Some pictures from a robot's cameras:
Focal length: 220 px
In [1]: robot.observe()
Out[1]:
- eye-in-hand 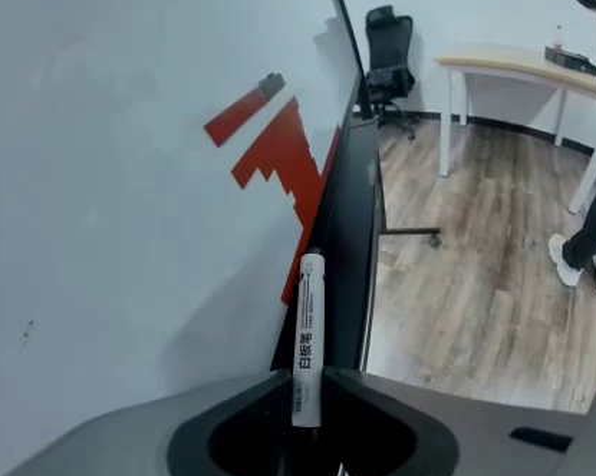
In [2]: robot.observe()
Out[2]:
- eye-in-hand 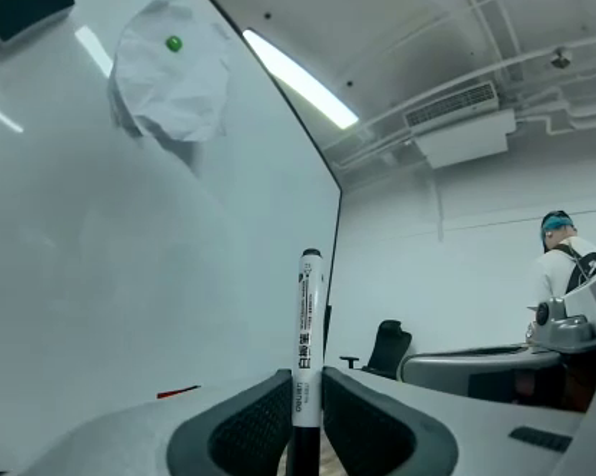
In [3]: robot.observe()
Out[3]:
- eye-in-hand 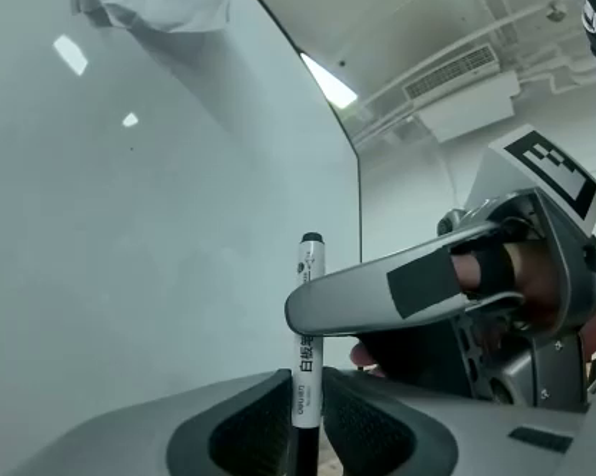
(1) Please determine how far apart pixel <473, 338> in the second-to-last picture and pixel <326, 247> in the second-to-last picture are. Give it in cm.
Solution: 179.7 cm
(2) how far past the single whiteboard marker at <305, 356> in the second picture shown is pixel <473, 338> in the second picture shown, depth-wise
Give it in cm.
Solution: 140.7 cm
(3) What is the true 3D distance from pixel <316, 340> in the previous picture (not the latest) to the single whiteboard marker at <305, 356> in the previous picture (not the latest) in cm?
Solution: 1.1 cm
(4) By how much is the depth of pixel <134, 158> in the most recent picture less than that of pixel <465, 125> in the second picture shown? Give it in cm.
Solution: 145.4 cm
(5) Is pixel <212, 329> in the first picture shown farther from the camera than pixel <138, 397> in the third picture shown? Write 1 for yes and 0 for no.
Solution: 0
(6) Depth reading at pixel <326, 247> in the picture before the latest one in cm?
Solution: 90.8 cm
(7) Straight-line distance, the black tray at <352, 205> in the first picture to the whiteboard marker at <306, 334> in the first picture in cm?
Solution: 11.7 cm
